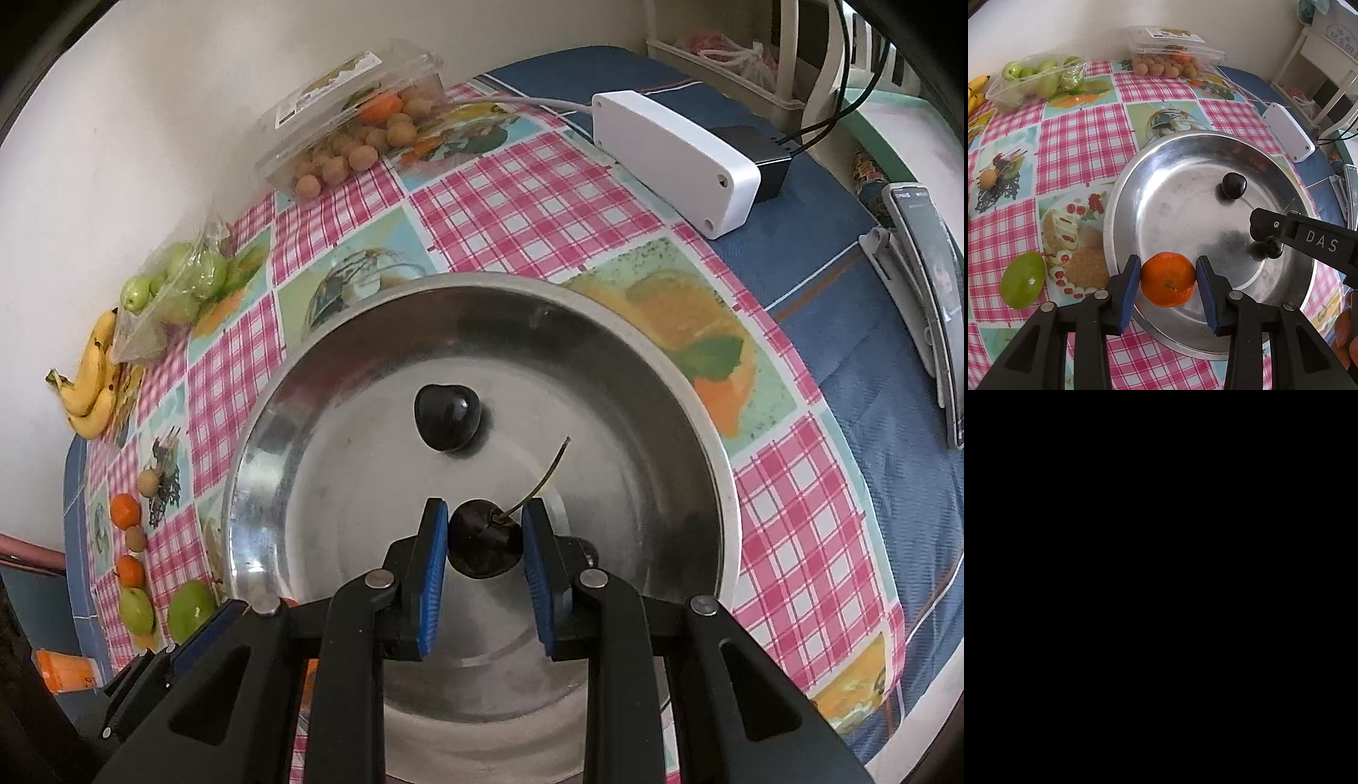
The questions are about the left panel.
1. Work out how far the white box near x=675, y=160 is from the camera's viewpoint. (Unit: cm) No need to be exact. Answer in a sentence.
The camera sees the white box near x=675, y=160 at a depth of 15 cm.
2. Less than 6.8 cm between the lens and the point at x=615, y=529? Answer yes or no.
no
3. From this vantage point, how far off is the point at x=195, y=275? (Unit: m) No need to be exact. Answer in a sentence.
The camera is separated from the point at x=195, y=275 by 0.24 m.
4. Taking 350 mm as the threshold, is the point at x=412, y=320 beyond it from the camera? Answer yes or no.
no
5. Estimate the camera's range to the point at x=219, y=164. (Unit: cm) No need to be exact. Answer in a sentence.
Measured from the camera, the point at x=219, y=164 is 27 cm away.
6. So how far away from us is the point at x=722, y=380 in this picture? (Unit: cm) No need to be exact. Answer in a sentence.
The camera sees the point at x=722, y=380 at a depth of 14 cm.
